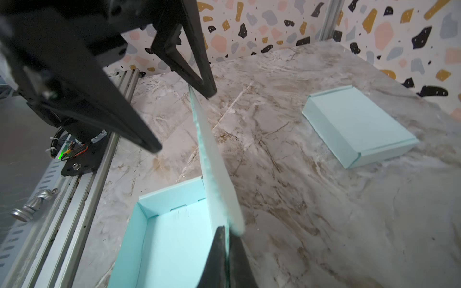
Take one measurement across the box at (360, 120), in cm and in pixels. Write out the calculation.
Actual size: about 11.6 cm
Edges: (328, 146), (379, 107)
Apparent size = sqrt((379 - 328)^2 + (146 - 107)^2) = 64 px
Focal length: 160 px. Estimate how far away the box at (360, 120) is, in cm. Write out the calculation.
Depth = focal length * actual size / apparent size = 160 * 11.6 / 64 = 29.0 cm
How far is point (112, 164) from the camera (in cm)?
34.0
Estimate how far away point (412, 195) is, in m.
0.245
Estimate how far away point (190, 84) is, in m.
0.163
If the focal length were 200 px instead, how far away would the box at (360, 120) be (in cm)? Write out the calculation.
Depth = focal length * actual size / apparent size = 200 * 11.6 / 64 = 36.2 cm
